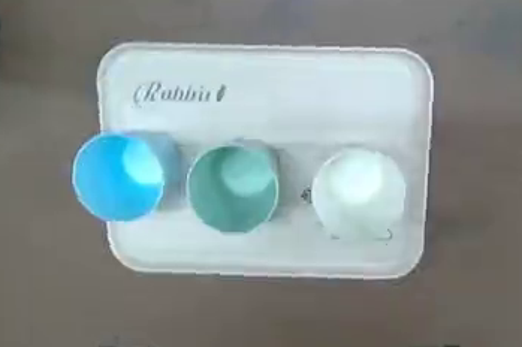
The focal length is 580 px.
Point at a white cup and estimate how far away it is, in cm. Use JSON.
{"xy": [359, 192], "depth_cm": 55.8}
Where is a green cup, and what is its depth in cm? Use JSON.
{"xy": [234, 186], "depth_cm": 55.0}
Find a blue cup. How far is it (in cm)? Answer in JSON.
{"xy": [123, 177], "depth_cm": 52.6}
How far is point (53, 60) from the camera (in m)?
0.54
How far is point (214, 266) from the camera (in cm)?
57.8
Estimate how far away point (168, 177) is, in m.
0.50
